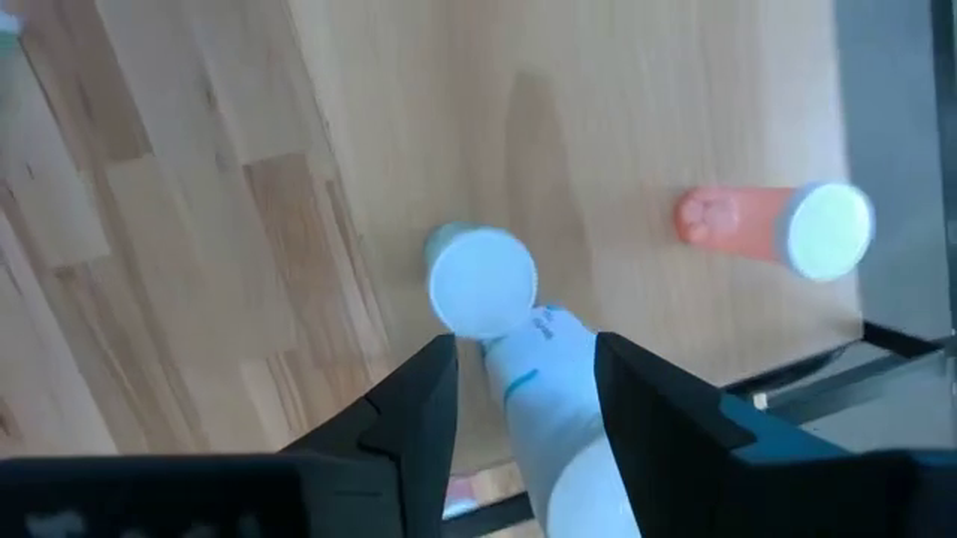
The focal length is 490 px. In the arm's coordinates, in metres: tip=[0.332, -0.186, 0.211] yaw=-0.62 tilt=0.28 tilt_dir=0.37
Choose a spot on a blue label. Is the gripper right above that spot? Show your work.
Blue label: at (542, 401)
Spot straight below the gripper: (525, 340)
Gap right in the picture ≈ 0.003 m
Gap up in the picture ≈ -0.015 m
Picture right, in the arm's axes = (cos(yaw), sin(yaw)) = (cos(-0.62), sin(-0.62)) = (0.814, -0.581)
Picture up, in the arm's axes = (-sin(yaw), cos(yaw)) = (0.581, 0.814)
Move = gap right × picture right + gap up × picture up = 0.003 × (0.814, -0.581) + (-0.015) × (0.581, 0.814) = (-0.006, -0.014) m
New position = tip + move = (0.332, -0.186) + (-0.006, -0.014) = (0.326, -0.200) m
Distance to move = √((-0.006)² + (-0.014)²) = 0.015 m
Lined up (within 0.02 m)? 0.015 < 0.02, so yes
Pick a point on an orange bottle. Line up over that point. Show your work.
Orange bottle: at (770, 229)
Spot straight below the gripper: (525, 340)
Gap right in the picture ≈ 0.075 m
Gap up in the picture ≈ 0.026 m
Picture right, in the arm's axes = (cos(yaw), sin(yaw)) = (cos(-0.62), sin(-0.62)) = (0.814, -0.581)
Picture up, in the arm's axes = (-sin(yaw), cos(yaw)) = (0.581, 0.814)
Move = gap right × picture right + gap up × picture up = 0.075 × (0.814, -0.581) + 0.026 × (0.581, 0.814) = (0.076, -0.022) m
New position = tip + move = (0.332, -0.186) + (0.076, -0.022) = (0.408, -0.208) m
Distance to move = √(0.076² + (-0.022)²) = 0.079 m
Lined up before the move (within 0.02 m)? 0.079 ≥ 0.02, so no
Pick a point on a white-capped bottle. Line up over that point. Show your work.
White-capped bottle: at (482, 278)
Spot straight below the gripper: (525, 340)
Gap right in the picture ≈ -0.011 m
Gap up in the picture ≈ 0.015 m
Picture right, in the arm's axes = (cos(yaw), sin(yaw)) = (cos(-0.62), sin(-0.62)) = (0.814, -0.581)
Picture up, in the arm's axes = (-sin(yaw), cos(yaw)) = (0.581, 0.814)
Move = gap right × picture right + gap up × picture up = -0.011 × (0.814, -0.581) + 0.015 × (0.581, 0.814) = (0.000, 0.019) m
New position = tip + move = (0.332, -0.186) + (0.000, 0.019) = (0.332, -0.167) m
Distance to move = √(0.000² + 0.019²) = 0.019 m
Lined up before the move (within 0.02 m)? 0.019 < 0.02, so yes
